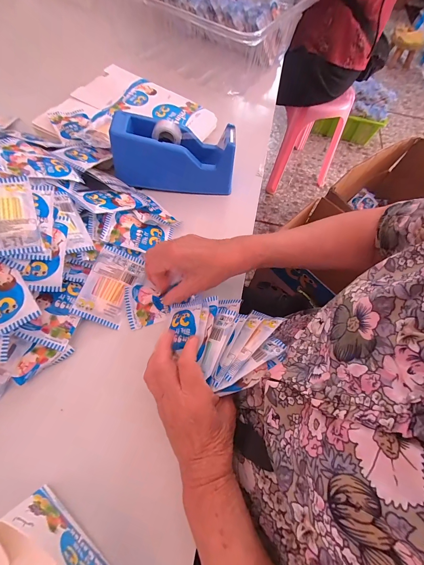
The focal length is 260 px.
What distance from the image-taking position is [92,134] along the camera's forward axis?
44.7 cm

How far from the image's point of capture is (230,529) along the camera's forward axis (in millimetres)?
222

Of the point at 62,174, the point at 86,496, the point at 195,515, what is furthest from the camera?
the point at 62,174

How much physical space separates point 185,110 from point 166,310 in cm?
43.4

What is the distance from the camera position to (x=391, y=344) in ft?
0.62

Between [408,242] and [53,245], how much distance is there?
0.41 meters

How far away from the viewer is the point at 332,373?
221mm

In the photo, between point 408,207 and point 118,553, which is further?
point 408,207

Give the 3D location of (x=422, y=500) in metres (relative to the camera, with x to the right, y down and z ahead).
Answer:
(0.110, 0.114, 0.134)

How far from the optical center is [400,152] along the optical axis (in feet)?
3.31

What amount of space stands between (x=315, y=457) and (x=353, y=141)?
1.99 m

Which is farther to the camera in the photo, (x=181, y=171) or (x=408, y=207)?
(x=181, y=171)

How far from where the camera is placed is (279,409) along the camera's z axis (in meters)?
0.24

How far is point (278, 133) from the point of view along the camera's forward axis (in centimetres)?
166.8

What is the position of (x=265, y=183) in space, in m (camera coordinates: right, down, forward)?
(0.302, -0.557, 1.450)

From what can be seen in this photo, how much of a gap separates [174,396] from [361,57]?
1.25 meters

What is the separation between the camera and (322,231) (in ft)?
1.07

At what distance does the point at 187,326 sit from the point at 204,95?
0.58 metres

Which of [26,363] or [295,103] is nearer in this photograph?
[26,363]

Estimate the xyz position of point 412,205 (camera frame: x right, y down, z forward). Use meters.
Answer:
(0.223, -0.086, 0.286)

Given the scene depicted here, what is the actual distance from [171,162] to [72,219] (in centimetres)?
18.0

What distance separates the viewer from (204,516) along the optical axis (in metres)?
0.23

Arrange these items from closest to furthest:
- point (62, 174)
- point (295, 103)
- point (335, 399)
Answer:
1. point (335, 399)
2. point (62, 174)
3. point (295, 103)
